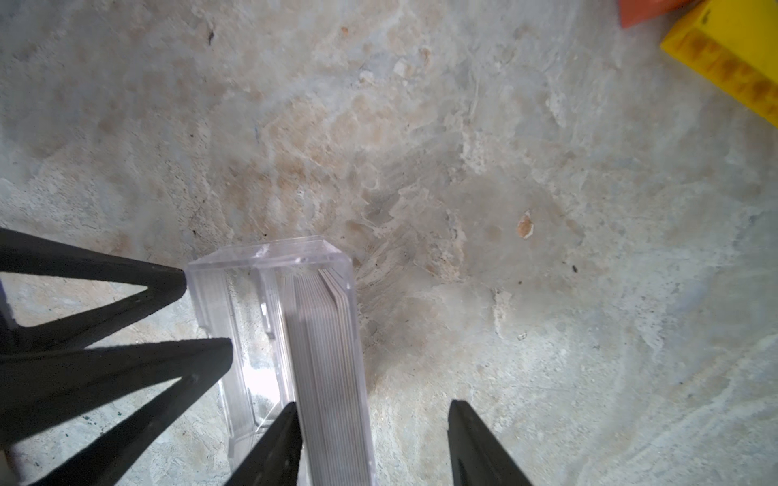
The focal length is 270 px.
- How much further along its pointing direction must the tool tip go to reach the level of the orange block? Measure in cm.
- The orange block: 8.4 centimetres.
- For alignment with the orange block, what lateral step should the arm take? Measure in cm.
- Roughly 10.9 centimetres right.
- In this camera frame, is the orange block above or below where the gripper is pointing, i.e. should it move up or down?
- Up in the wrist-cam view.
